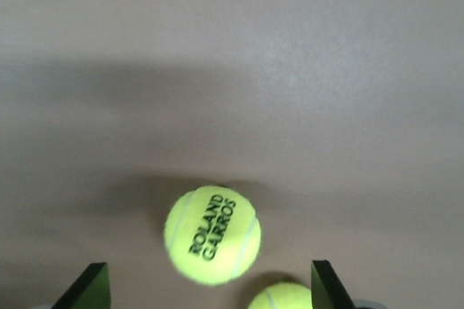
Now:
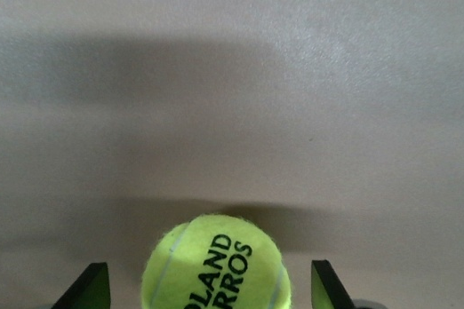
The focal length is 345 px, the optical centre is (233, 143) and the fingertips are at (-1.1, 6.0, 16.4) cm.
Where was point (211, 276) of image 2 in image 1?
[210, 217]
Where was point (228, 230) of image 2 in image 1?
[221, 193]
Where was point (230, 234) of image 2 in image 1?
[222, 195]
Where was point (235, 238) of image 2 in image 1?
[225, 197]
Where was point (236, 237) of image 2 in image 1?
[225, 196]
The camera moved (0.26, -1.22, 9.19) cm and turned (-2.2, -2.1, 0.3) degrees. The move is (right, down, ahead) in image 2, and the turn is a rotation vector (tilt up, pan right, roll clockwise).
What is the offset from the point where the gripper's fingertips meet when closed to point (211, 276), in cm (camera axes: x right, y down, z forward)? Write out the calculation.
Same point in image 1: (210, 217)
Lens distortion: small
Without the rotation = (210, 217) rotated by (2.2, 2.1, -0.3) degrees = (223, 203)
Shift in y = 203 − 276 = -73 px
Pixels from centre = 203 − 143 = 60 px
Depth = (focal length × move down − pixels from centre × move ahead) / shift = (345 × (-1.22) − 60 × 9.19) / (-73) = (-420.9 − 551.4) / (-73) = -972.3 / (-73) = 13.3 cm
Right of the camera = (x − centre x) × depth / focal length = (211 − 233) × 13.3 / 345 = -0.8 cm
Down from the camera = (y − centre y) × depth / focal length = (276 − 143) × 13.3 / 345 = 5.1 cm
From the fingertips = (right, down, depth) − fingertips = (-0.8, 5.1, 13.3) − (-1.1, 6.0, 16.4) = (0.3, -0.9, -3.1) cm
Would closing now pinch that exact spot? maybe
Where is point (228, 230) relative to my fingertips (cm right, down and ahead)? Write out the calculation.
Same point in image 1: (221, 193)
Lens distortion: small
Without the rotation = (221, 193) rotated by (2.2, 2.1, -0.3) degrees = (234, 180)
Shift in y = 180 − 230 = -50 px
Pixels from centre = 180 − 143 = 37 px
Depth = (focal length × move down − pixels from centre × move ahead) / shift = (345 × (-1.22) − 37 × 9.19) / (-50) = (-420.9 − 340.03) / (-50) = -760.93 / (-50) = 15.2 cm
Right of the camera = (x − centre x) × depth / focal length = (228 − 233) × 15.2 / 345 = -0.2 cm
Down from the camera = (y − centre y) × depth / focal length = (230 − 143) × 15.2 / 345 = 3.8 cm
From the fingertips = (right, down, depth) − fingertips = (-0.2, 3.8, 15.2) − (-1.1, 6.0, 16.4) = (0.9, -2.2, -1.2) cm
Would closing now pinch that exact spot? no
